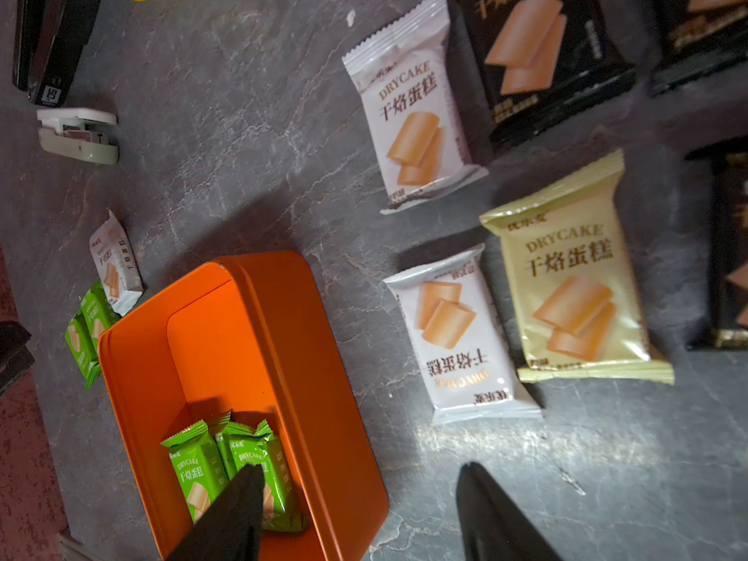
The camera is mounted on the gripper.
Prompt: How far away does the black stapler located at (55, 17) sit from the point where this was shot?
Response: approximately 302 millimetres

Prompt: In tool terms, how much left/right and up/down until the tool tip points at the black packet located at (594, 74)?
Response: right 89 millimetres / up 99 millimetres

Prompt: Can you see if the pale yellow packet located at (563, 243) is left of the fingertips? True or false?
Response: false

